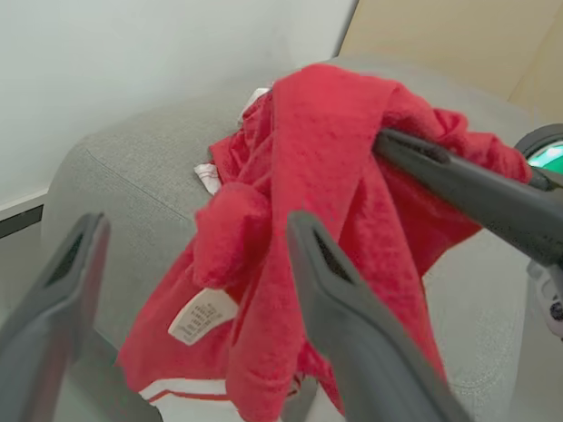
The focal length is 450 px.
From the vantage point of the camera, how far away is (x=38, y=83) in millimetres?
648

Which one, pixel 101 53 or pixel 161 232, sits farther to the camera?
pixel 101 53

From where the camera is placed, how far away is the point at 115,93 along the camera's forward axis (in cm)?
81.2

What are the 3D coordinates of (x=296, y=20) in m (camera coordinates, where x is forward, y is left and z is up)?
(1.314, -0.043, 0.563)

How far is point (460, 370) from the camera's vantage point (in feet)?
1.35

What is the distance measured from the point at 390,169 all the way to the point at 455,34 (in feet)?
4.89

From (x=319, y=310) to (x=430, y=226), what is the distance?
0.12m

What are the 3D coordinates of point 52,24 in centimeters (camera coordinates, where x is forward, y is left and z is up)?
(61.6, 35.1, 29.1)

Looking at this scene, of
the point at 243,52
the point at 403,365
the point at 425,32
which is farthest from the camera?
the point at 425,32

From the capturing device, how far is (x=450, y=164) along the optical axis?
0.589 feet

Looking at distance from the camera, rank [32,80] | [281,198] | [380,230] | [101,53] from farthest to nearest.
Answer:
[101,53] > [32,80] > [380,230] > [281,198]

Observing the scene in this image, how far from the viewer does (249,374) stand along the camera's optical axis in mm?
148

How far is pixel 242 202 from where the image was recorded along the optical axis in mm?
150

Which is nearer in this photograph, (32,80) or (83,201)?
(83,201)

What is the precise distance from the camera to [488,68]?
1479 millimetres

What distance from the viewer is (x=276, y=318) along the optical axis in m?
0.14

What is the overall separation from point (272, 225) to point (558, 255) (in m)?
0.11

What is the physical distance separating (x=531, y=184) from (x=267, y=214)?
0.363ft

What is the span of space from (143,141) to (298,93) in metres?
0.39

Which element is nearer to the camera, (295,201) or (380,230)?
(295,201)

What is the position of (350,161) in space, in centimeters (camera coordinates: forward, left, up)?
(15.9, -2.3, 1.7)

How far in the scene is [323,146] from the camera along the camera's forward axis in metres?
0.16

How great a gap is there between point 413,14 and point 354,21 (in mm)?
199
